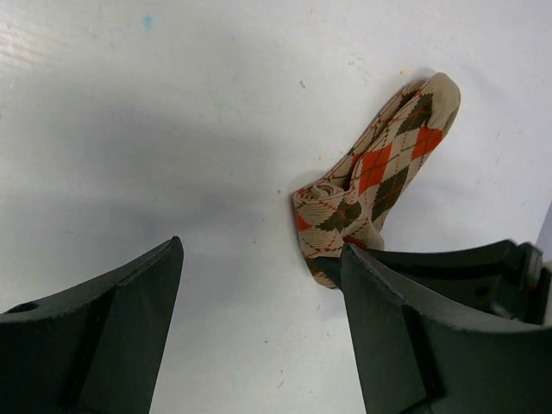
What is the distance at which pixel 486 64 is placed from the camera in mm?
355

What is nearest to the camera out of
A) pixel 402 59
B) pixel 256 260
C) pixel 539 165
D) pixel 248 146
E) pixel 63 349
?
pixel 63 349

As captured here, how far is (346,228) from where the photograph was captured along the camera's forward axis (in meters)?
0.27

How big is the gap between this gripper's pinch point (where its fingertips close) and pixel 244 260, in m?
0.10

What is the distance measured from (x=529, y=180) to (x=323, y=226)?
0.46 metres

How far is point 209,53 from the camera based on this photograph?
0.19 meters

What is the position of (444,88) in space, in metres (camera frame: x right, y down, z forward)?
(0.149, -0.106, 0.293)

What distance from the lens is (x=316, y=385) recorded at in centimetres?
33.4

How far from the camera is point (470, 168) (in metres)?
0.40

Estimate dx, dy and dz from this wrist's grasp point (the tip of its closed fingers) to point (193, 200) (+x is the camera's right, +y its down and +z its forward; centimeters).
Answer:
(-4.4, -2.3, 5.9)

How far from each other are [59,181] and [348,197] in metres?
0.19

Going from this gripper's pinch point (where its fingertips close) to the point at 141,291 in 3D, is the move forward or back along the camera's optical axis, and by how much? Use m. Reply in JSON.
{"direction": "back", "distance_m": 0.046}

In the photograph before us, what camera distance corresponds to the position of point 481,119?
0.38 meters

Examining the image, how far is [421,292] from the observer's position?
0.09 m

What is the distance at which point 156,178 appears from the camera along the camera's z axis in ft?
0.63

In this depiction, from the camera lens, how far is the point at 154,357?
0.12 m

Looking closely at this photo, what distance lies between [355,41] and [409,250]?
22.3 cm

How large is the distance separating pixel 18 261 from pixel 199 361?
0.14 meters

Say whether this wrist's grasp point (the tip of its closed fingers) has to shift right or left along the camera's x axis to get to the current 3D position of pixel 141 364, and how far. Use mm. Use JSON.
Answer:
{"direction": "left", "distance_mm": 36}

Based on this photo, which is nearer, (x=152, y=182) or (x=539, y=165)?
(x=152, y=182)

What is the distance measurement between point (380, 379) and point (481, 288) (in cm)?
11.1

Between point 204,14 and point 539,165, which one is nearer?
point 204,14

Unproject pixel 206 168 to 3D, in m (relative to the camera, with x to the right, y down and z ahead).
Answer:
(-0.042, -0.025, 0.207)

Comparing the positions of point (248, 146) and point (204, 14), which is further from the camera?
point (248, 146)

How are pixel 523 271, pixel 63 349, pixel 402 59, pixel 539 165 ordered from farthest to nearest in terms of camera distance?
pixel 539 165, pixel 402 59, pixel 523 271, pixel 63 349

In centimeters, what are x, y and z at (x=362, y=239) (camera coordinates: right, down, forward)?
(7.4, 2.5, 28.6)

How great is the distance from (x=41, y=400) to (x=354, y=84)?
0.842 feet
